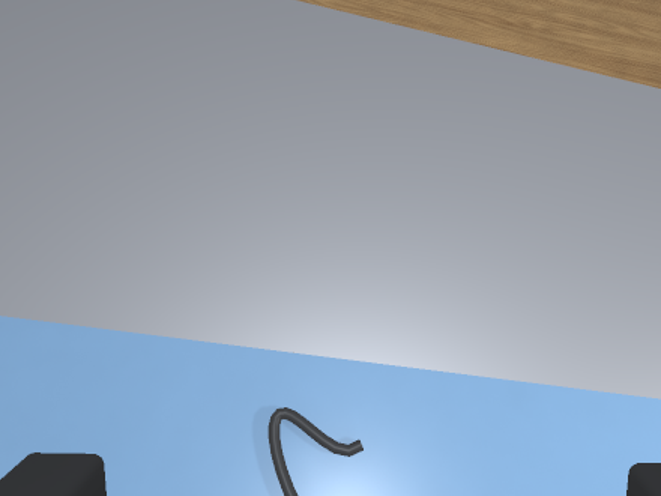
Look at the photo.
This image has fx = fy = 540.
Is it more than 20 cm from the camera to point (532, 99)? yes
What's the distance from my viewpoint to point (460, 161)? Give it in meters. 0.404 m
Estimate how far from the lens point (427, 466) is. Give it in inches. 12.0 in
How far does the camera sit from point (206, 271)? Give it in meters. 0.370 m
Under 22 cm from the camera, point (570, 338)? no
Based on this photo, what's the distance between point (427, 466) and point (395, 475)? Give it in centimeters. 1.9 cm
